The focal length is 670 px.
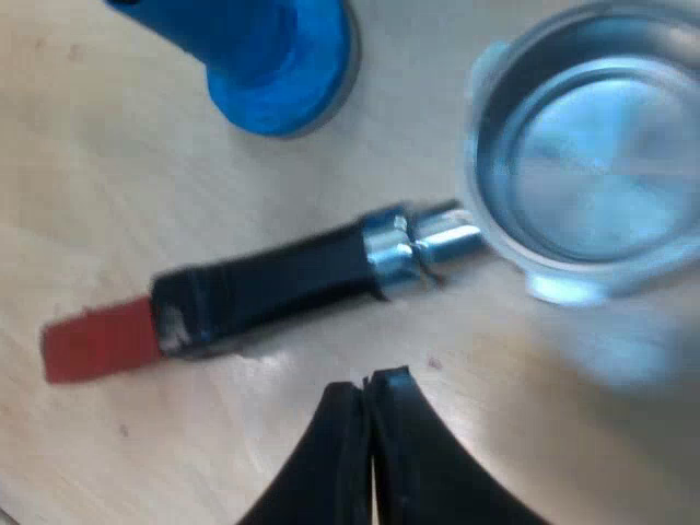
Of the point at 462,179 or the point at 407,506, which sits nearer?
the point at 407,506

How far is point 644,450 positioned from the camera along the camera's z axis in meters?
0.16

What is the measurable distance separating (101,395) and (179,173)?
8.4 cm

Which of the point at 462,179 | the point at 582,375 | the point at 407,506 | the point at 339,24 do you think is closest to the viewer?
the point at 407,506

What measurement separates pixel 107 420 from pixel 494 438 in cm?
13.9

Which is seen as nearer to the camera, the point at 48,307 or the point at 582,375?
the point at 582,375

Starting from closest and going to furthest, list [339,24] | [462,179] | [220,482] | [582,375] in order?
[462,179] < [582,375] < [339,24] < [220,482]

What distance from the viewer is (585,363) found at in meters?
0.17

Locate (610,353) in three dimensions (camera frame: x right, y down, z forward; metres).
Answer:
(0.063, 0.020, 0.168)

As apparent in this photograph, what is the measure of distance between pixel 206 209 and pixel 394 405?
0.14 metres

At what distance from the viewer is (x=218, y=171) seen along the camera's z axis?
225mm

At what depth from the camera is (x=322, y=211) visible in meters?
0.21

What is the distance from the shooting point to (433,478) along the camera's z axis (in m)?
0.08

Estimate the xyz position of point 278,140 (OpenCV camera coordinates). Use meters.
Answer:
(-0.026, -0.043, 0.215)

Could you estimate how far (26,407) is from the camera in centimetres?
25.6

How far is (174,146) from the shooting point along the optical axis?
234 mm

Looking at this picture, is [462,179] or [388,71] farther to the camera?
[388,71]

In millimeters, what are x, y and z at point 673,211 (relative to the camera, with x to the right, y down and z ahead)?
(69, -14, 148)

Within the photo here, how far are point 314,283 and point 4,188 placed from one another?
166 millimetres

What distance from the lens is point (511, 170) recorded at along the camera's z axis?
15.5cm

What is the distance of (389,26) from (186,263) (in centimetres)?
10.1

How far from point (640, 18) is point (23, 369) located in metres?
0.24

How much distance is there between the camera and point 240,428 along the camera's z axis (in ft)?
0.70
